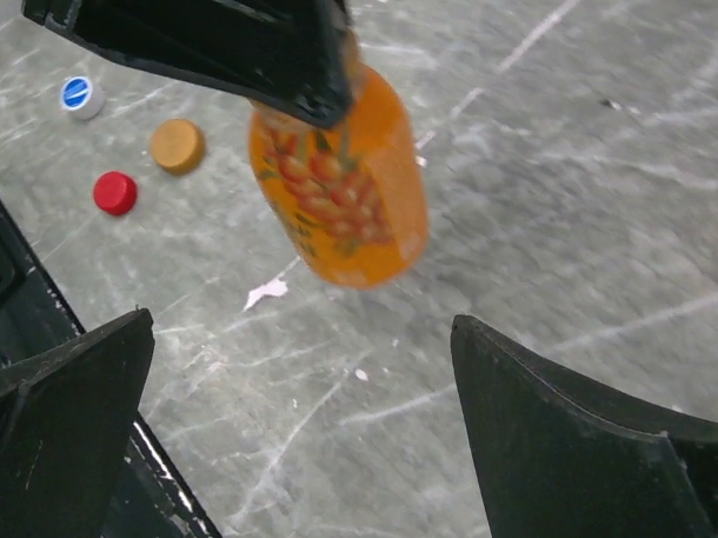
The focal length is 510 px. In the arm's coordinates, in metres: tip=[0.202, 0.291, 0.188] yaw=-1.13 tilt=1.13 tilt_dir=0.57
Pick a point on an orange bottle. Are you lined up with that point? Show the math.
Orange bottle: at (339, 174)
Where the gripper would land if it went straight down: (388, 357)
Gap right in the image ≈ 0.009 m (measured parallel to the ground, though from here the point appears left of the landing spot)
Gap up in the image ≈ 0.052 m
Image right, in the arm's axes = (cos(yaw), sin(yaw)) = (cos(-1.13), sin(-1.13)) = (0.427, -0.904)
Image up, in the arm's axes = (-sin(yaw), cos(yaw)) = (0.904, 0.427)
Move = gap right × image right + gap up × image up = 0.009 × (0.427, -0.904) + 0.052 × (0.904, 0.427) = (0.051, 0.014) m
Goal = tip + move = (0.202, 0.291) + (0.051, 0.014) = (0.253, 0.305) m
Distance to move = √(0.051² + 0.014²) = 0.053 m
Lined up (within 0.02 m)? 0.053 ≥ 0.02, so no
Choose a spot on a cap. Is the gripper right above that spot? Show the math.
Cap: at (113, 186)
Where the gripper would land if it went straight down: (388, 357)
Gap right in the image ≈ -0.198 m
Gap up in the image ≈ 0.127 m
Image right, in the arm's axes = (cos(yaw), sin(yaw)) = (cos(-1.13), sin(-1.13)) = (0.427, -0.904)
Image up, in the arm's axes = (-sin(yaw), cos(yaw)) = (0.904, 0.427)
Move = gap right × image right + gap up × image up = -0.198 × (0.427, -0.904) + 0.127 × (0.904, 0.427) = (0.030, 0.233) m
Goal = tip + move = (0.202, 0.291) + (0.030, 0.233) = (0.232, 0.524) m
Distance to move = √(0.030² + 0.233²) = 0.235 m
Lined up (within 0.02 m)? 0.235 ≥ 0.02, so no
